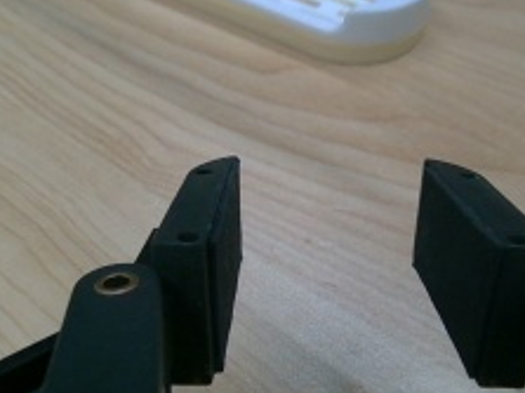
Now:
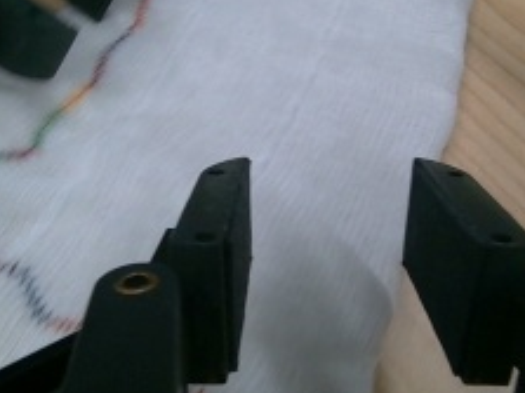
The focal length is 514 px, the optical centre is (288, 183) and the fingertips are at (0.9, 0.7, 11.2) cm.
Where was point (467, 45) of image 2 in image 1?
[67, 30]
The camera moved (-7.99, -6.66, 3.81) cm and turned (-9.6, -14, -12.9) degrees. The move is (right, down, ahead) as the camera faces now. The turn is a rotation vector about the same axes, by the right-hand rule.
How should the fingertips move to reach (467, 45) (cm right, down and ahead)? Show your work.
Same point in image 1: (67, 30)
Lens distortion: small
Without the rotation = (67, 30) rotated by (9.6, 14, 12.9) degrees = (242, -89)
Parallax in x = 242 - 467 = -225 px
Pixels from centre = 242 - 288 = -46 px
Depth = (focal length · move right - pixels from centre · move ahead) / parallax = (514 · (-7.99) - (-46) · 3.81) / (-225) = (-4106.86 - (-175.26)) / (-225) = -3931.6 / (-225) = 17.5 cm
Right of the camera = (x - centre x) · depth / focal length = (467 - 288) · 17.5 / 514 = 6.1 cm
Down from the camera = (y - centre y) · depth / focal length = (45 - 183) · 17.5 / 514 = -4.7 cm
From the fingertips = (right, down, depth) - fingertips = (6.1, -4.7, 17.5) - (0.9, 0.7, 11.2) = (5.2, -5.4, 6.3) cm
Is that point where the fingertips would close? no
